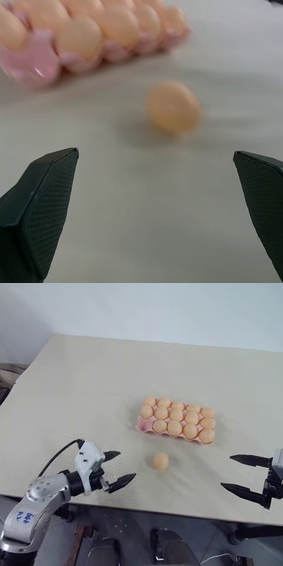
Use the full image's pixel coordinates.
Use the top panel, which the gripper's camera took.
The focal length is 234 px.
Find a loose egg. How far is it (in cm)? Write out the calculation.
Pixel: (174, 107)
Edge pixels: (150, 88), (194, 127)
Size in pixels = sqrt((194 - 150)^2 + (127 - 88)^2) = 59 px
Real size ≈ 5.0 cm
Distance from the camera = focal length * real size / size in pixels = 234 * 5.0 / 59 = 19.8 cm
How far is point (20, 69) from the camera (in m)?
0.201
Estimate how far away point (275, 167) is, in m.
0.075
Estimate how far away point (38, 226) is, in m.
0.064
